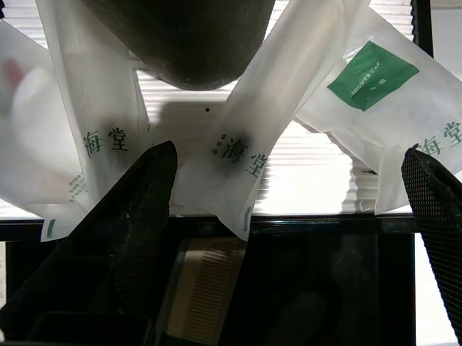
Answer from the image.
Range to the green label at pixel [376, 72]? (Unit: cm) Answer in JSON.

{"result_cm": 15.1}

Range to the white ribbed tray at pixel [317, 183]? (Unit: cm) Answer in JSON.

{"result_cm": 16.2}

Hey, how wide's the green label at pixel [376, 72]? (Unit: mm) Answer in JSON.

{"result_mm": 29}

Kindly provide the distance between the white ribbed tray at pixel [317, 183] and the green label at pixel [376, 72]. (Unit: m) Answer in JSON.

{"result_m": 0.056}

